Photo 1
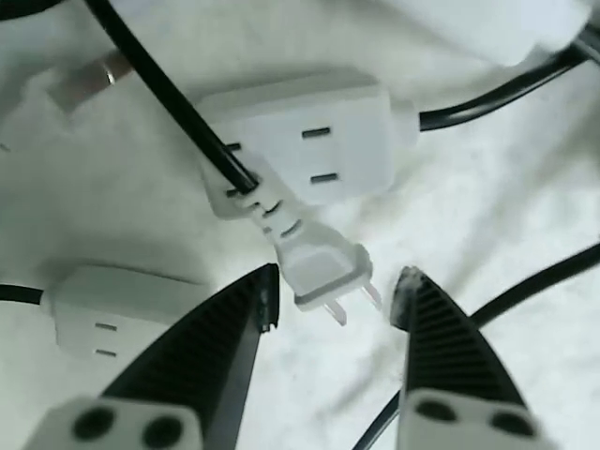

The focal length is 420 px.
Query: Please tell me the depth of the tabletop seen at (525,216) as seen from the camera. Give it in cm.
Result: 13.9
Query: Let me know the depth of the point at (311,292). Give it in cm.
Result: 12.9
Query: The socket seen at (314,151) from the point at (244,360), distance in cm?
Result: 5.6
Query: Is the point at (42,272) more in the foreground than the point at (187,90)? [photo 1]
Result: no
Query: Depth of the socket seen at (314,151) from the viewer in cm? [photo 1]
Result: 11.3
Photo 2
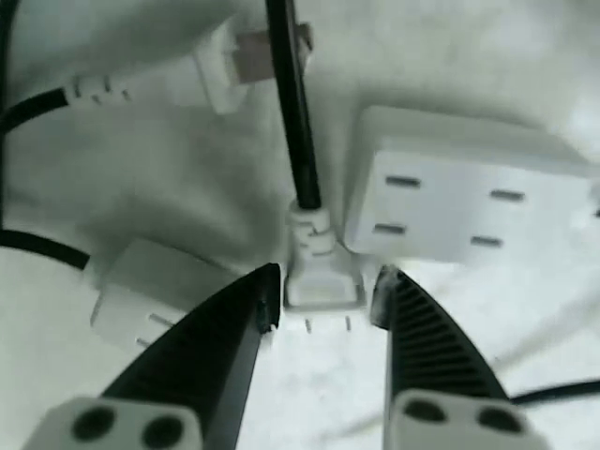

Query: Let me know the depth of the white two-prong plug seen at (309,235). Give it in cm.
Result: 11.4
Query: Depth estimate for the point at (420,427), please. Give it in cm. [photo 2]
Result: 7.0
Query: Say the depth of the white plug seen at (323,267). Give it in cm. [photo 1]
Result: 12.5
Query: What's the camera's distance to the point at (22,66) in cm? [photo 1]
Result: 12.4
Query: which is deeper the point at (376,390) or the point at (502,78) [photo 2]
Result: point at (376,390)
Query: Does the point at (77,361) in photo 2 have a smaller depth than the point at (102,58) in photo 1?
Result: no
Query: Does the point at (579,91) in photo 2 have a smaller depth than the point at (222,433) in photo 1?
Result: no
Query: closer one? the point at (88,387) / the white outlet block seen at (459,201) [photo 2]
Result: white outlet block seen at (459,201)
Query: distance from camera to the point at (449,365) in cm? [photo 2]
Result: 9.0
